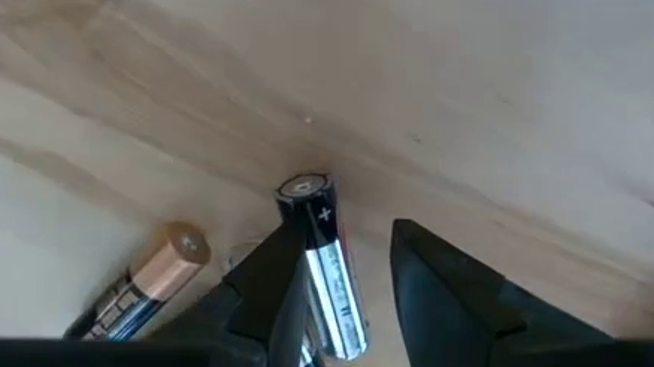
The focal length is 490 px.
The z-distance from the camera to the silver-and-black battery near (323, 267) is 12.1 centimeters.
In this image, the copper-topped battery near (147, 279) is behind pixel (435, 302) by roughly 4.0 centimeters.
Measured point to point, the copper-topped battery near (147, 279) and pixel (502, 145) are 9.3 centimeters apart.
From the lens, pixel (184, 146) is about 11.6 centimeters away.
